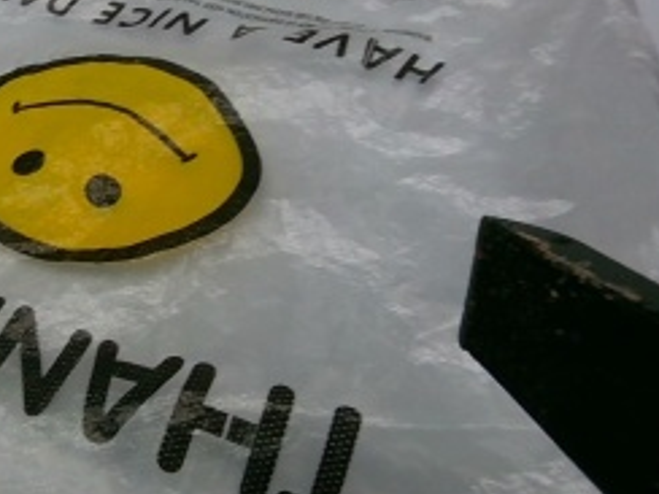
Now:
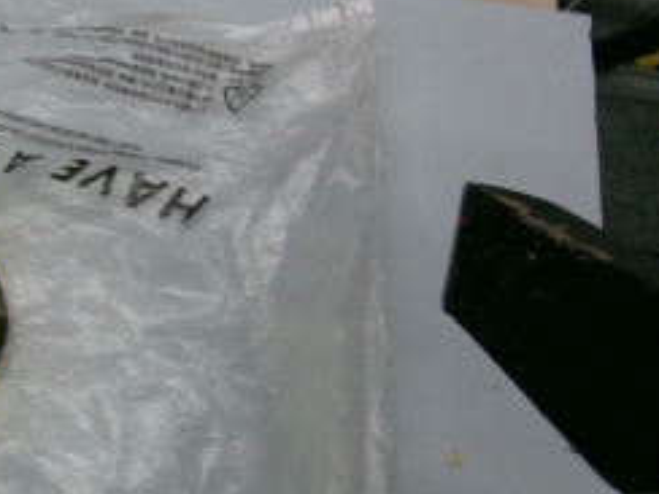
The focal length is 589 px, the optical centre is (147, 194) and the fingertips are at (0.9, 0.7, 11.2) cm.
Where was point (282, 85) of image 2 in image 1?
out of view
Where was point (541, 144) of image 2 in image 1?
out of view
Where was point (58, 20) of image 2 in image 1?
out of view
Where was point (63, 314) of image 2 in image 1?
[311, 151]
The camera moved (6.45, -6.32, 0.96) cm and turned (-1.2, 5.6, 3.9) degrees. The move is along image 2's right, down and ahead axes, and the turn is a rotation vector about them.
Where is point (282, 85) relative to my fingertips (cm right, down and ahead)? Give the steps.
In image 1: out of view, so can't triangulate
Depth ≈ 25.2 cm
Right of the camera = (x - centre x) * depth / focal length = (282 - 147) * 25.2 / 589 = 5.8 cm
Down from the camera = (y - centre y) * depth / focal length = (85 - 194) * 25.2 / 589 = -4.7 cm
Offset = (right, down, depth) - fingertips = (5.8, -4.7, 25.2) - (0.9, 0.7, 11.2) = (4.9, -5.4, 14.0) cm
Would closing now pinch that exact spot? no
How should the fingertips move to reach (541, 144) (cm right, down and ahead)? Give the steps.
In image 1: out of view, so can't triangulate
Depth ≈ 22.1 cm
Right of the camera = (x - centre x) * depth / focal length = (541 - 147) * 22.1 / 589 = 14.8 cm
Down from the camera = (y - centre y) * depth / focal length = (144 - 194) * 22.1 / 589 = -1.9 cm
Offset = (right, down, depth) - fingertips = (14.8, -1.9, 22.1) - (0.9, 0.7, 11.2) = (13.9, -2.6, 10.9) cm
Would closing now pinch that exact spot? no
